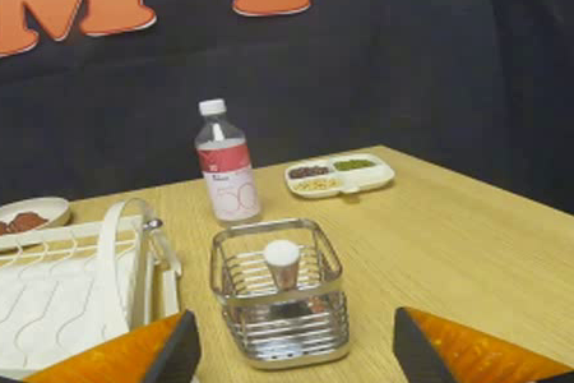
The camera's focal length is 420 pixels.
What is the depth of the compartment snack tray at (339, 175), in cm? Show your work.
Real size ≈ 16.2 cm
Opposite edges: (285, 183), (391, 167)
Size in pixels = sqrt((391 - 285)^2 + (183 - 167)^2) = 107 px
Distance from the camera = focal length * real size / size in pixels = 420 * 16.2 / 107 = 63.6 cm
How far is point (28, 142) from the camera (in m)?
0.69
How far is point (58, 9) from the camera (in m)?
0.63
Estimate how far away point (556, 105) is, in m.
0.73
